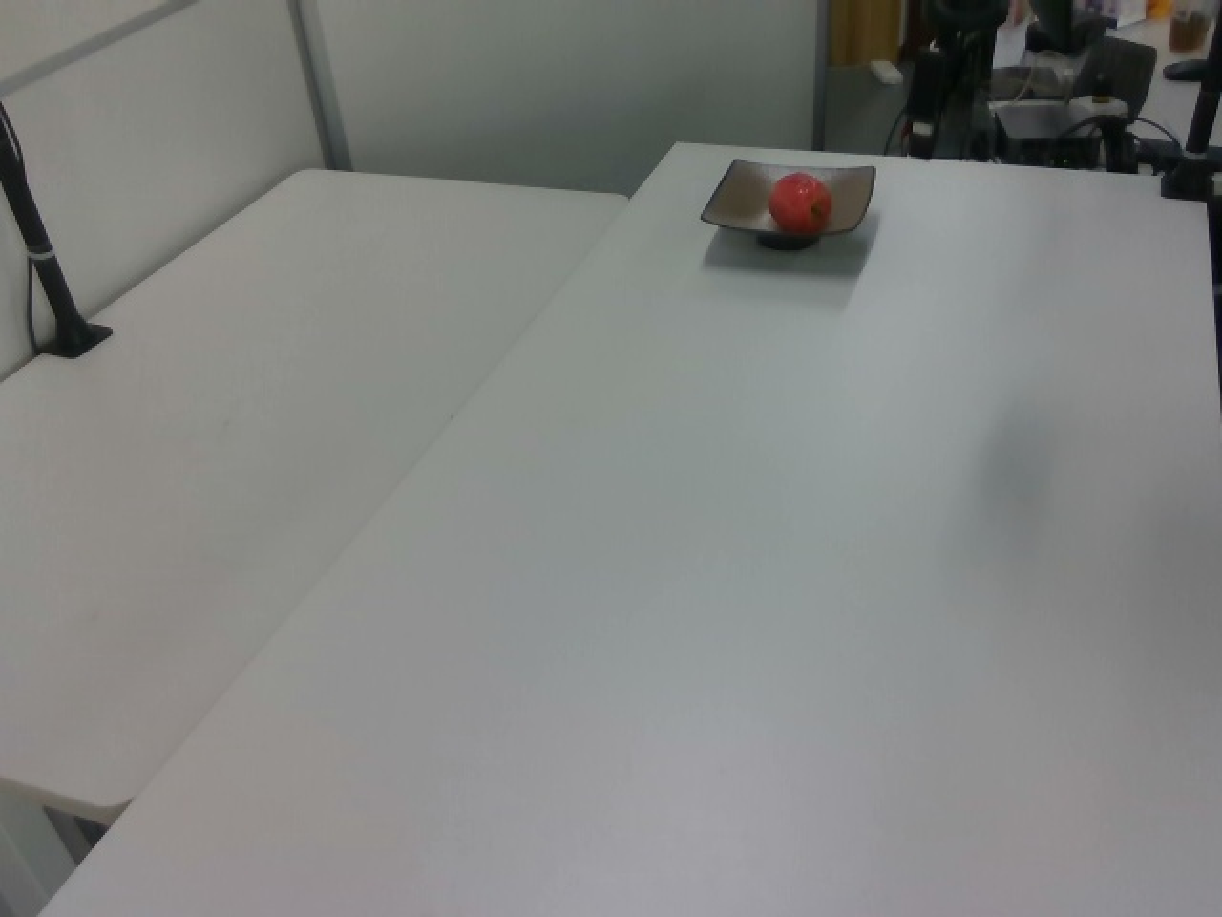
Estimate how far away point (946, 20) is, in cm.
101.5
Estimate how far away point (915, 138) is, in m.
1.064
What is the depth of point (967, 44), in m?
1.043
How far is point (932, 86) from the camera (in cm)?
101.6
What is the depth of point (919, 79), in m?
1.020
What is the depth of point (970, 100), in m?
1.119
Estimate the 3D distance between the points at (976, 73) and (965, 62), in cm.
5.6
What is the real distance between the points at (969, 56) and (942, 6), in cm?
5.3
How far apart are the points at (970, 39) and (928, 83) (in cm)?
7.3
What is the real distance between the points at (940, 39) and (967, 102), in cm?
11.4
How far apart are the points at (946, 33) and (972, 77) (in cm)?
9.0
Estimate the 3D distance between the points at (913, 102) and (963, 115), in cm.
12.3
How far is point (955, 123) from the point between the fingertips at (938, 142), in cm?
4.4
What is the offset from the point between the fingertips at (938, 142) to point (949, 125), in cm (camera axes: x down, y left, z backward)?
-2.5, -2.0, -3.1
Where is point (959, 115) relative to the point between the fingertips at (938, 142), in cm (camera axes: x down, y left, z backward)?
-3.2, -2.6, -2.1
